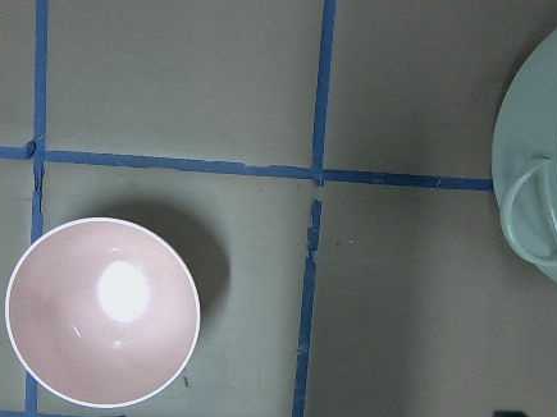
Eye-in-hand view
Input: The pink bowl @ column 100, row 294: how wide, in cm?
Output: About 14.7 centimeters across.
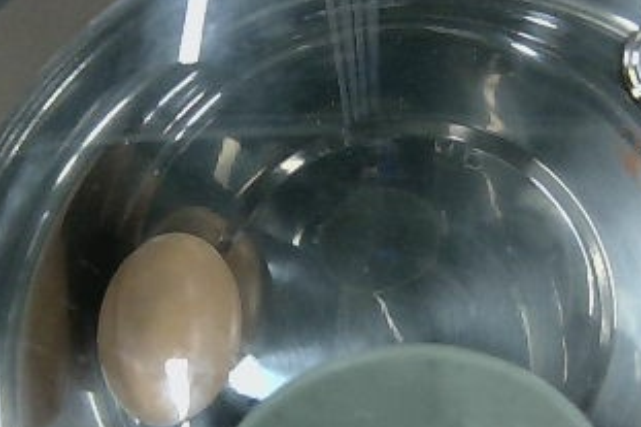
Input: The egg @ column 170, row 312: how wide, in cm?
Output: About 4.3 centimeters across.
